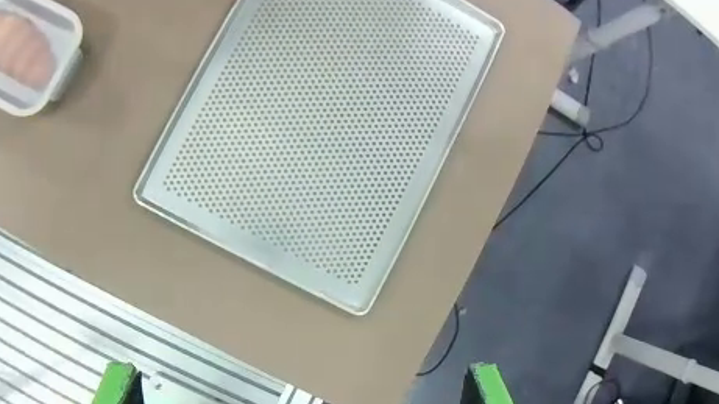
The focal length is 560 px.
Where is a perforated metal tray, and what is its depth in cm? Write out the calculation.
Location: (323, 103)
Endpoints: (208, 52), (437, 172)
Apparent size = sqrt((437 - 208)^2 + (172 - 52)^2) = 259 px
True size: about 30.7 cm
Depth = focal length * true size / apparent size = 560 * 30.7 / 259 = 66.4 cm
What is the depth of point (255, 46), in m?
0.644
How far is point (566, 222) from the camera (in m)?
1.631
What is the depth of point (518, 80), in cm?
66.8
